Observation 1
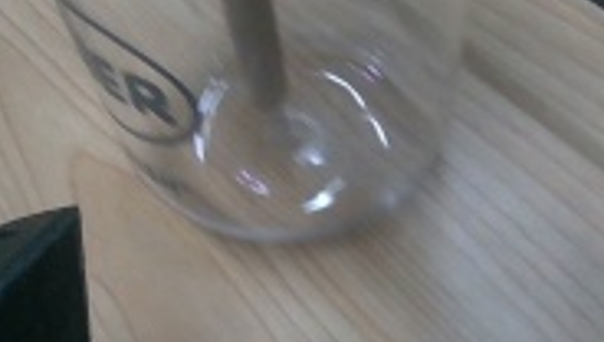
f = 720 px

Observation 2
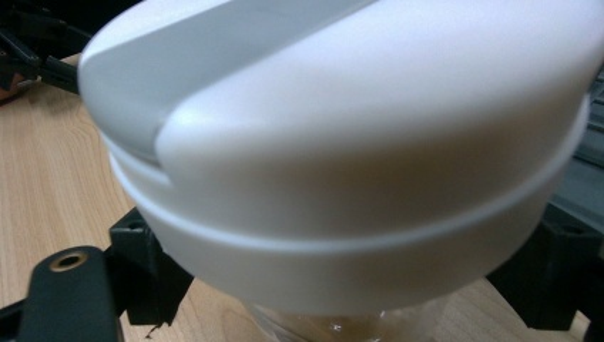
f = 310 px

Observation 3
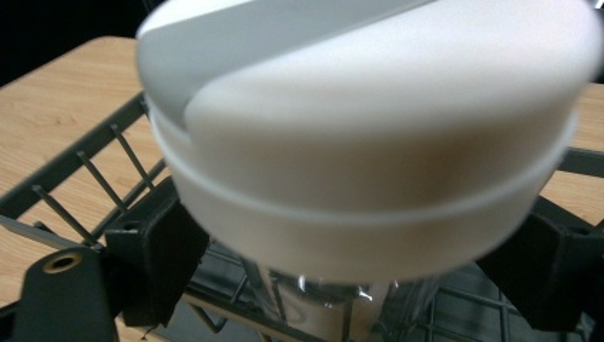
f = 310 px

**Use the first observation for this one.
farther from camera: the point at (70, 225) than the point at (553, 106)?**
no

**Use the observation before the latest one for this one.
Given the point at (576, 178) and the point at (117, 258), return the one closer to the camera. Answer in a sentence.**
Between the point at (576, 178) and the point at (117, 258), the one more in the foreground is the point at (117, 258).

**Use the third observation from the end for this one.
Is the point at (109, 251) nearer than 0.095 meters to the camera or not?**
no

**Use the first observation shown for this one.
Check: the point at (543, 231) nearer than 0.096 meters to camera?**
no

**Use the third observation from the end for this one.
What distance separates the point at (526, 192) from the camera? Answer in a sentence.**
The range from the camera to the point at (526, 192) is 0.153 meters.

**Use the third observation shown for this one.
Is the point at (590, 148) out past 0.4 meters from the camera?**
no

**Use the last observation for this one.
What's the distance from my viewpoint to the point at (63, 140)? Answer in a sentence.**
Seen from the camera, the point at (63, 140) lies at a depth of 0.307 meters.

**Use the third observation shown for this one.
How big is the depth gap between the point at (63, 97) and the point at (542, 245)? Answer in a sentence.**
Subtracting the depth of the point at (542, 245) from that of the point at (63, 97) gives 0.303 meters.

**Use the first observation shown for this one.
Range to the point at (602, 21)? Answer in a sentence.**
The range from the camera to the point at (602, 21) is 0.183 meters.

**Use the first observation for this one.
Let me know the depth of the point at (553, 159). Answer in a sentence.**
Along the camera's viewing axis, the point at (553, 159) is 0.158 meters out.

